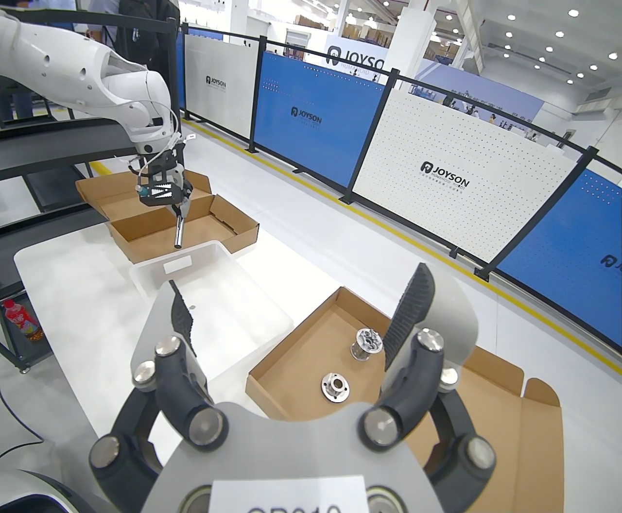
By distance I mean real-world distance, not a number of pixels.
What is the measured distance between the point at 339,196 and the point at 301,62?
4.124 ft

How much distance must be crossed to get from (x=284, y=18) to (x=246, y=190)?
418.4 cm

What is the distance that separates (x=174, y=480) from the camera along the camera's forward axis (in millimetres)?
51

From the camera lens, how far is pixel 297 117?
2240 mm

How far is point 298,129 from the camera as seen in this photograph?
228.6cm

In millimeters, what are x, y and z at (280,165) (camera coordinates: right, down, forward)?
(-265, -1048, 2657)

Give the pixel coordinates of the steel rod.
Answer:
(178, 233)

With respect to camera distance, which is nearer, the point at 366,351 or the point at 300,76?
the point at 366,351

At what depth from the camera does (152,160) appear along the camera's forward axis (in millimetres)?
437

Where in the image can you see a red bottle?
(19, 320)

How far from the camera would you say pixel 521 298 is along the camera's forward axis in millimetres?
1747

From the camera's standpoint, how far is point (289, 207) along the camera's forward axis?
6.674 ft

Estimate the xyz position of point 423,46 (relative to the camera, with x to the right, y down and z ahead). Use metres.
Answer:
(1.496, -2.645, 2.670)

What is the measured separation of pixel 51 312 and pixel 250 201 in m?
1.662

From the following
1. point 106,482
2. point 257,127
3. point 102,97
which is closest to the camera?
point 106,482

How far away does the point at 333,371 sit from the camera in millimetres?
480

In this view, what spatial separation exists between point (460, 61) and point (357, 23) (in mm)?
1861

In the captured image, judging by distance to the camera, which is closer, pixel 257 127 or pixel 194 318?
pixel 194 318

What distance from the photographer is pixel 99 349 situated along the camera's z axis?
418 millimetres
